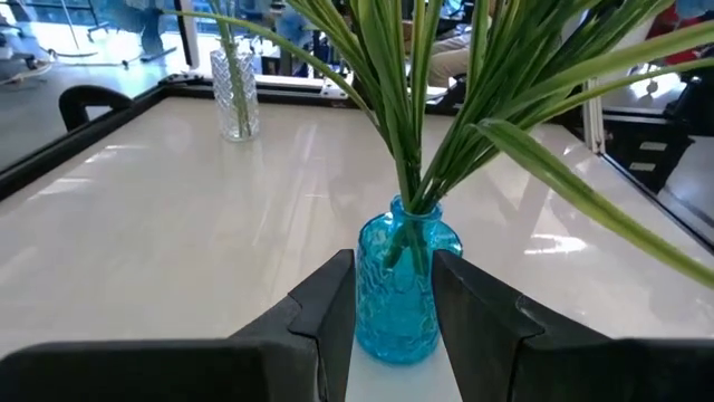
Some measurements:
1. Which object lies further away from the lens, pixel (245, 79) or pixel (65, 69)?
Pixel (65, 69)
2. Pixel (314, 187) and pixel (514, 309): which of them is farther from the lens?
Pixel (314, 187)
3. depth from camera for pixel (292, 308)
About 6.9cm
